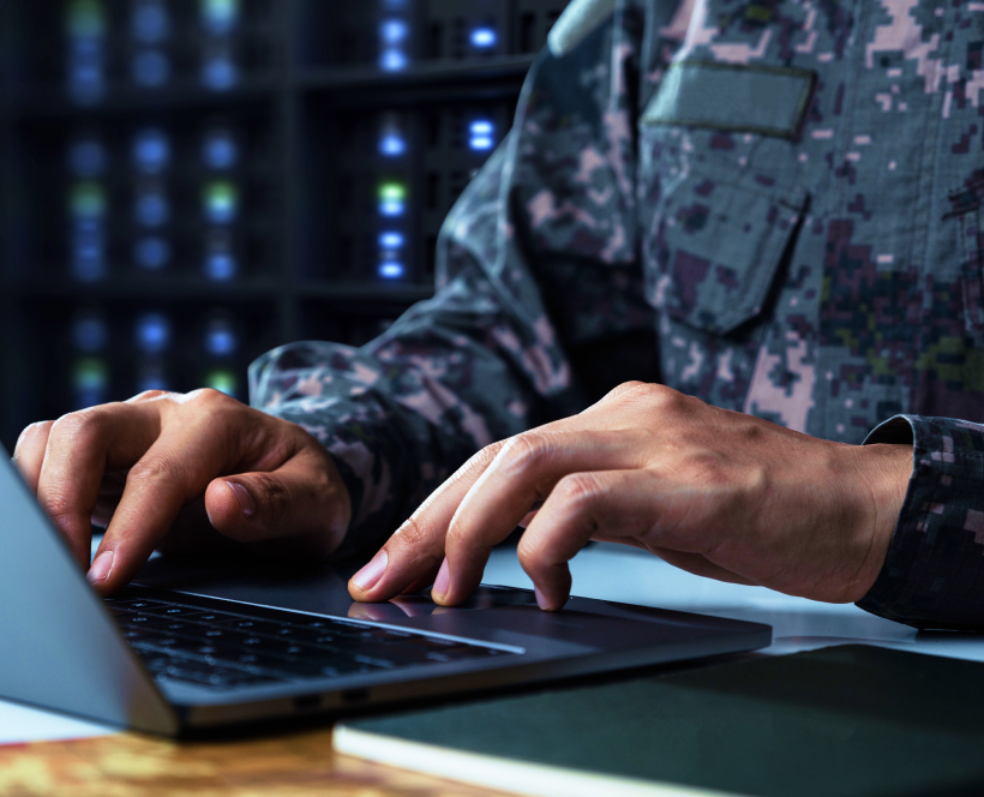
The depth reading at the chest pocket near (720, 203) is 754 mm.
